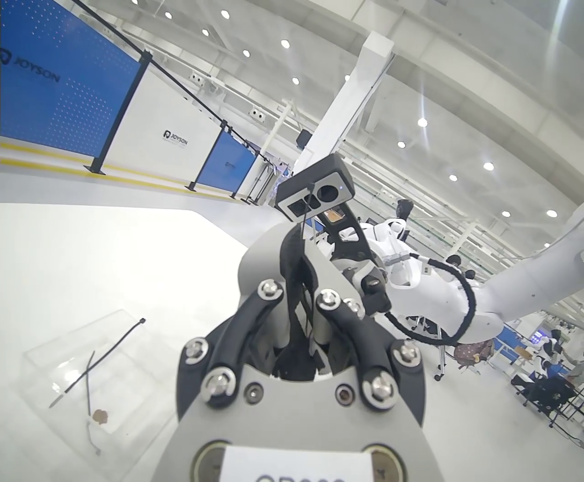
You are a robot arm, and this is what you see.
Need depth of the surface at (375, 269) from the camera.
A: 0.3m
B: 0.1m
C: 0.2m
C
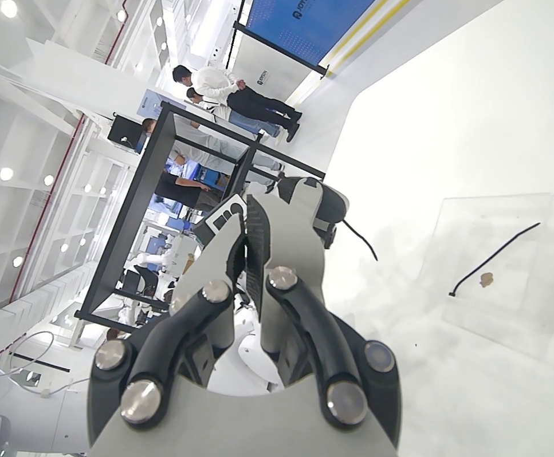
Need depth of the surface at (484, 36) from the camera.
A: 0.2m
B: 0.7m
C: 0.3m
C
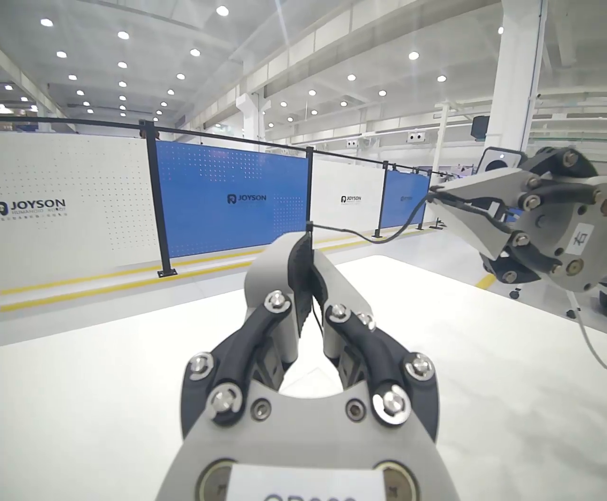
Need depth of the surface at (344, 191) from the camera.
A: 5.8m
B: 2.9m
B
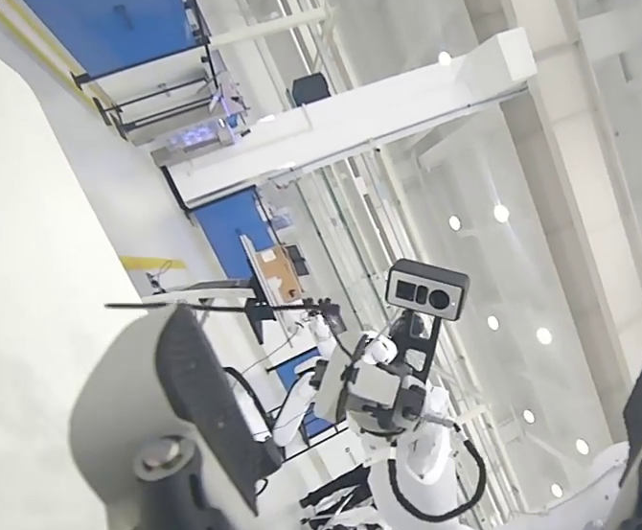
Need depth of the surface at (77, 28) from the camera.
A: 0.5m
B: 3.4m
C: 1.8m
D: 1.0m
B
